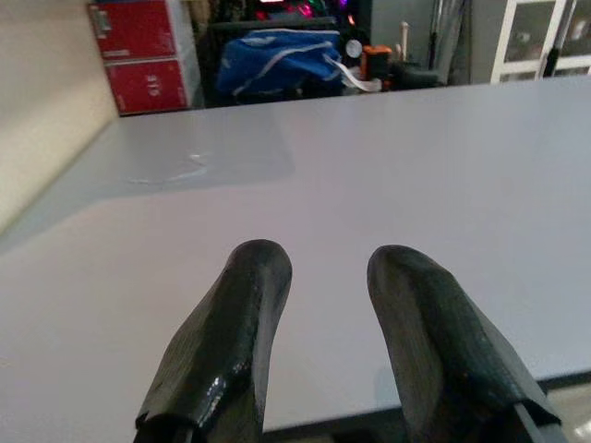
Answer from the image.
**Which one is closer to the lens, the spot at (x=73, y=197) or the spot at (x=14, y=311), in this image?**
spot at (x=14, y=311)

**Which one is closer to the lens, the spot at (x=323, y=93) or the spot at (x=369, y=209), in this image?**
spot at (x=369, y=209)

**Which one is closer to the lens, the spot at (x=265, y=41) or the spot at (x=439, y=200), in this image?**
spot at (x=439, y=200)

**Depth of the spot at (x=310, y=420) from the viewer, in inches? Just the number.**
7.7

